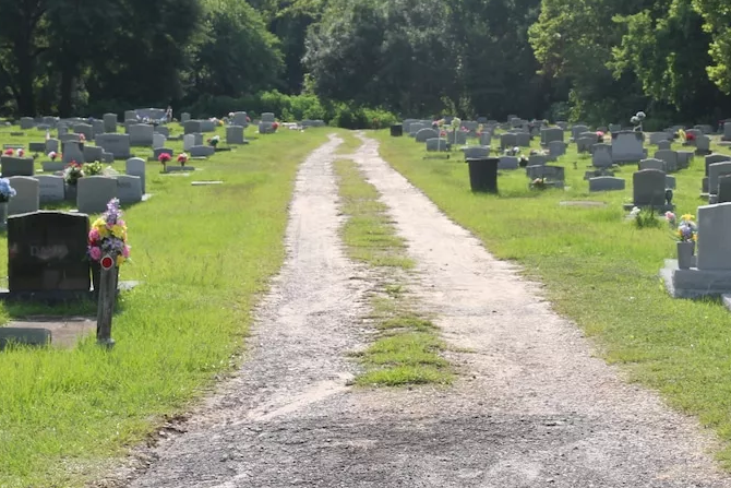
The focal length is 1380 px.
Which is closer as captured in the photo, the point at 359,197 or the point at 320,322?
the point at 320,322

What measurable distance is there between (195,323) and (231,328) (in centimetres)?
35

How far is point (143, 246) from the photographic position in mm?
20023

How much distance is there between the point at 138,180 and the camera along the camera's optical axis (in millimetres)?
28628

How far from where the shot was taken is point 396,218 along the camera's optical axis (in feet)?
82.0

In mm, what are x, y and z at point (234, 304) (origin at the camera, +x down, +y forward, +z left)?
(640, 14807, 1404)

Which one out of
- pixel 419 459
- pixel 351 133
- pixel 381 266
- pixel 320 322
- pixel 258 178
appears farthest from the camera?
pixel 351 133

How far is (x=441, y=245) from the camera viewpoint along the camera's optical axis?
20641 mm

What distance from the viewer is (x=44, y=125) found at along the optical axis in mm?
61948

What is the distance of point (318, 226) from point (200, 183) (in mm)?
10288

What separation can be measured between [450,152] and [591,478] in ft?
138

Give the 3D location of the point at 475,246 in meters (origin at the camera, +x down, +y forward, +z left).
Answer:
(0.03, 20.53, -1.64)

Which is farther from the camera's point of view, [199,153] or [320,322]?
[199,153]

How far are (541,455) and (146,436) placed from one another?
8.45 ft

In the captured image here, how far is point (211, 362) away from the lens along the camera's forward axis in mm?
11514

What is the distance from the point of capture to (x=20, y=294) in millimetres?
14661

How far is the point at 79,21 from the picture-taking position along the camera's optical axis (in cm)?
7785

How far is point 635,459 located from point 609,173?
26164 mm

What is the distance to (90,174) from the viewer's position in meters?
27.1

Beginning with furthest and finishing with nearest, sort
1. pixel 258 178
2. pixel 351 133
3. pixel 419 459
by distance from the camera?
pixel 351 133 → pixel 258 178 → pixel 419 459

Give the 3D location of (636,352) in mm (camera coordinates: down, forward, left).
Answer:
(933, 11876, -2342)

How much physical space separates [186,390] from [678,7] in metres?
60.6

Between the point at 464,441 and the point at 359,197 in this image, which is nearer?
the point at 464,441
